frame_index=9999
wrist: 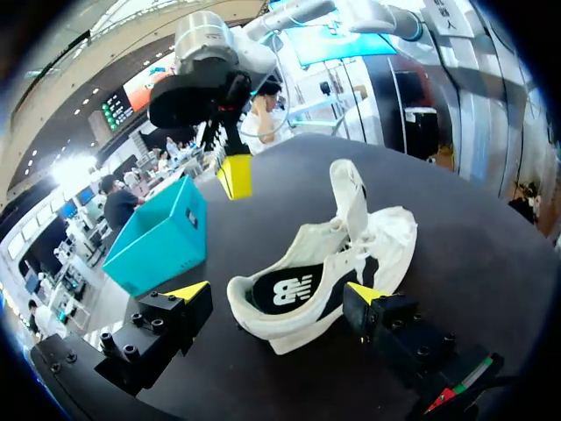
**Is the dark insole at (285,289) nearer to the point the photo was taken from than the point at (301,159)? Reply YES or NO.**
YES

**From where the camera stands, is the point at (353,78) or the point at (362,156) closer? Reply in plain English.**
That's the point at (362,156).

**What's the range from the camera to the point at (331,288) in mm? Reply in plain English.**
Somewhere near 167 millimetres.

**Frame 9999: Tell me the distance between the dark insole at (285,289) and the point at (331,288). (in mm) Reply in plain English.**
About 57 millimetres, straight-line.

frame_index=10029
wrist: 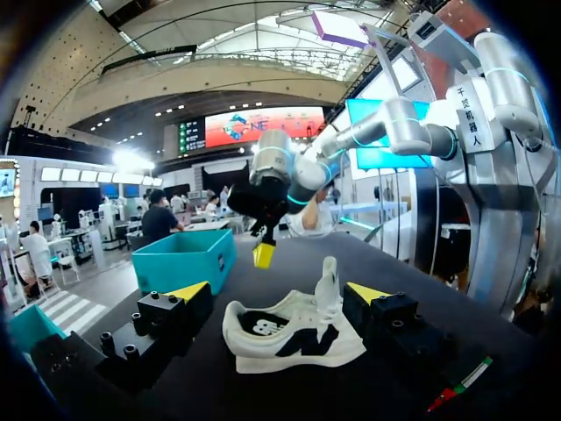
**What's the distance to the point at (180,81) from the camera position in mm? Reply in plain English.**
Roughly 4018 millimetres.

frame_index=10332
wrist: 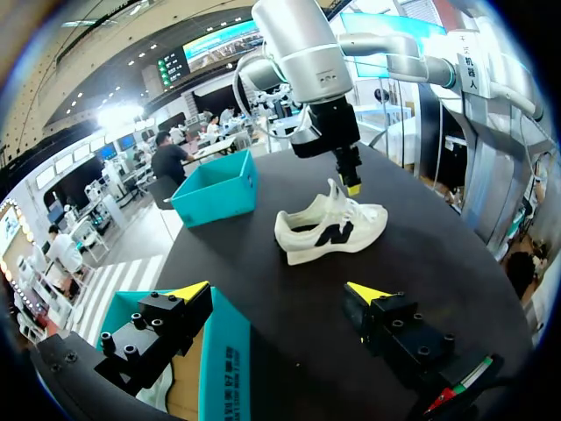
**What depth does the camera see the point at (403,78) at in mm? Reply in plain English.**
Roughly 354 millimetres from the viewpoint.

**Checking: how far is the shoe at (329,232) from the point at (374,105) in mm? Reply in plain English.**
I'd say 2666 millimetres.

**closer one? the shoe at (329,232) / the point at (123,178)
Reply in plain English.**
The shoe at (329,232) is closer.

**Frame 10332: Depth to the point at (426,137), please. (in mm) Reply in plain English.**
It's roughly 1502 millimetres from the lens.

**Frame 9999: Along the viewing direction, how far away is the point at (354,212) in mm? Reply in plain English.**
153 millimetres, roughly.

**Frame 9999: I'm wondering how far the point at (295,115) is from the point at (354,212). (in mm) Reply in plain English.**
Estimated: 2124 millimetres.

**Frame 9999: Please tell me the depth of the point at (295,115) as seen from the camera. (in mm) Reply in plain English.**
It's about 1932 millimetres away.

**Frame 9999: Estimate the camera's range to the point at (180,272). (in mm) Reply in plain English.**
I'd estimate 409 millimetres.

